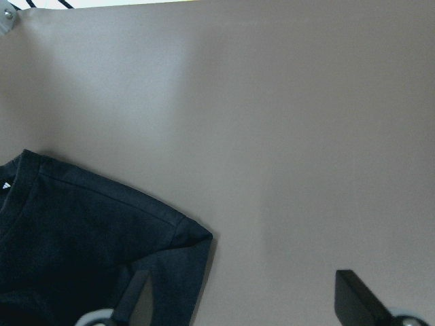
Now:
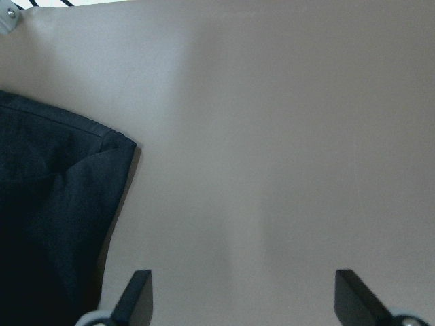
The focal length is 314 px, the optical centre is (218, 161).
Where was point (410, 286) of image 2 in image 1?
[407, 301]
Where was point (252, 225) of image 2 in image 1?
[253, 239]
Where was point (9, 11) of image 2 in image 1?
[6, 11]
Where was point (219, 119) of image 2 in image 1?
[221, 130]
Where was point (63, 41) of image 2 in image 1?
[62, 45]
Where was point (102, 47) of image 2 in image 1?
[102, 52]
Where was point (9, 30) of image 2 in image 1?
[5, 31]
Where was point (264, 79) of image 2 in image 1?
[266, 90]
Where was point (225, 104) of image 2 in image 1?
[227, 114]
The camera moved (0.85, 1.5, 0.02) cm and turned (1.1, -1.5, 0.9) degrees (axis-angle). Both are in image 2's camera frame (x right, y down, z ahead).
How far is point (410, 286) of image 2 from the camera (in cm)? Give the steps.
Match in image 1: (407, 301)
Lens distortion: small
Corrected for the turn = (407, 301) rotated by (-1.1, 1.5, -0.9) degrees = (422, 308)
Disparity in y = 308 - 286 = 22 px
Pixels from centre = 308 - 161 = 147 px
Depth = (focal length * move down - pixels from centre * move ahead) / disparity = (314 * 1.5 - 147 * 0.02) / 22 = (471 - 2.94) / 22 = 468.06 / 22 = 21.3 cm
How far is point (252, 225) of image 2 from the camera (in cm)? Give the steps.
Match in image 1: (253, 239)
Lens distortion: small
Corrected for the turn = (253, 239) rotated by (-1.1, 1.5, -0.9) degrees = (263, 245)
Disparity in y = 245 - 225 = 20 px
Pixels from centre = 245 - 161 = 84 px
Depth = (focal length * move down - pixels from centre * move ahead) / disparity = (314 * 1.5 - 84 * 0.02) / 20 = (471 - 1.68) / 20 = 469.32 / 20 = 23.5 cm
